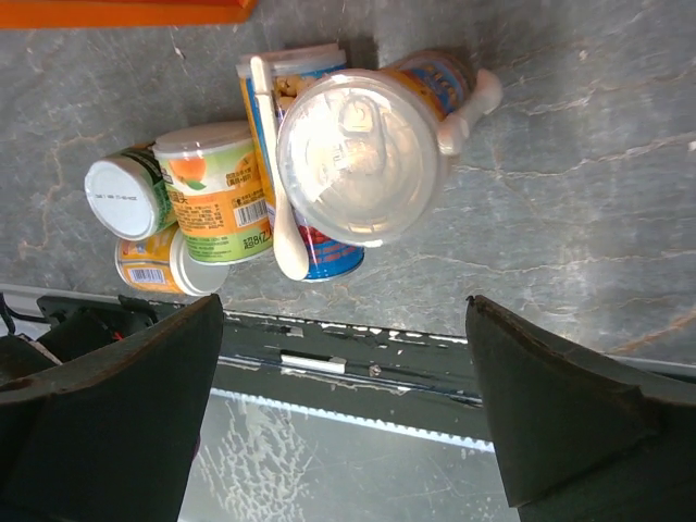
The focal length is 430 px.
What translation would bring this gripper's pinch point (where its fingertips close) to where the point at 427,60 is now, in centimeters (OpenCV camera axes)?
(4.1, -11.6, 5.7)

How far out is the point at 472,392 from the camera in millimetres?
369

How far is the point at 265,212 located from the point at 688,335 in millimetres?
301

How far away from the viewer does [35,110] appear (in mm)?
397

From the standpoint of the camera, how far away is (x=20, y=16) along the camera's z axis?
0.16 meters

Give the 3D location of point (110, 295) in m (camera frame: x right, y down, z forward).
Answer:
(-0.279, 0.039, 0.495)

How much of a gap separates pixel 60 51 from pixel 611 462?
0.46 meters

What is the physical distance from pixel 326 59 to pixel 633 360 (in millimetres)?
295

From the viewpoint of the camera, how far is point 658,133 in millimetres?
235

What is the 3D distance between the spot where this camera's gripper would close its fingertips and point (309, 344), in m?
0.28

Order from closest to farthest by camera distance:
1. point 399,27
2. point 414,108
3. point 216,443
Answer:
point 414,108
point 399,27
point 216,443

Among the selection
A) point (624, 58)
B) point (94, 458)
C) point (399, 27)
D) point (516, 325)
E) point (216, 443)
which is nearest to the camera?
point (94, 458)

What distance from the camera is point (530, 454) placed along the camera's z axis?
98mm

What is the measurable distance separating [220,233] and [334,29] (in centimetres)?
15.3

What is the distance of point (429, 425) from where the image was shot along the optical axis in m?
0.40

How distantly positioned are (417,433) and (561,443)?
0.36 m

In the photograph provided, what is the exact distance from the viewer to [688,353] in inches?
11.34

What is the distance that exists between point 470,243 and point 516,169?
0.200 feet

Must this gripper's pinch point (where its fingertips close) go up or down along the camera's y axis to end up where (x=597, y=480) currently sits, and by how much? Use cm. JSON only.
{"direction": "down", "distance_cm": 2.1}

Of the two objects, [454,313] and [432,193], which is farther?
[454,313]

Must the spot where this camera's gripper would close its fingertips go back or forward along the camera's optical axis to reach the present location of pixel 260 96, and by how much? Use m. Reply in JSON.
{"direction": "forward", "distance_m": 0.082}

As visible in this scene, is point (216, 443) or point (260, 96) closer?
point (260, 96)

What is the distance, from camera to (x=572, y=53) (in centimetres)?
23.2

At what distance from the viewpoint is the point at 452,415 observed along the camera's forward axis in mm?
386

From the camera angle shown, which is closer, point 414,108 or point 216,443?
point 414,108

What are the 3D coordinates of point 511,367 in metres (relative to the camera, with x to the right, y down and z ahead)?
(0.042, 0.027, 0.108)

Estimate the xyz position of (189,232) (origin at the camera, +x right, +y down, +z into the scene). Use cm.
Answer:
(-11.1, -2.1, 29.9)
